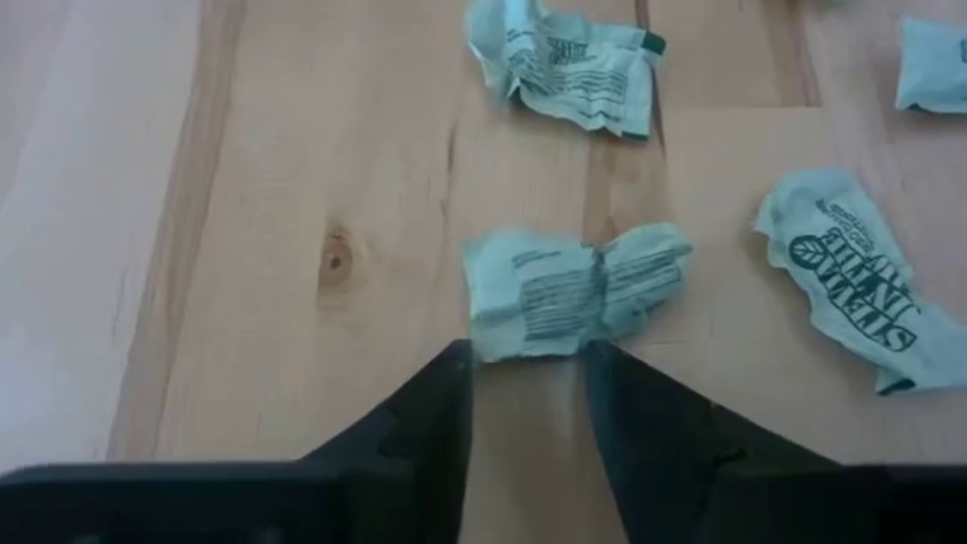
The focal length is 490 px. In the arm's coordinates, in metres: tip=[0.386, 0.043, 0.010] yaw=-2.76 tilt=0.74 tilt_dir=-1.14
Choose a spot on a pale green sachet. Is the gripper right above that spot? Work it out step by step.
Pale green sachet: at (854, 287)
Going straight down, the gripper lands at: (532, 362)
Gap right in the image ≈ 0.073 m
Gap up in the image ≈ 0.016 m
Image right, in the arm's axes = (cos(yaw), sin(yaw)) = (cos(-2.76), sin(-2.76)) = (-0.928, -0.372)
Image up, in the arm's axes = (-sin(yaw), cos(yaw)) = (0.372, -0.928)
Move = gap right × image right + gap up × image up = 0.073 × (-0.928, -0.372) + 0.016 × (0.372, -0.928) = (-0.062, -0.042) m
Goal = tip + move = (0.386, 0.043) + (-0.062, -0.042) = (0.324, 0.001) m
Distance to move = √((-0.062)² + (-0.042)²) = 0.075 m
Lined up (within 0.02 m)? 0.075 ≥ 0.02, so no
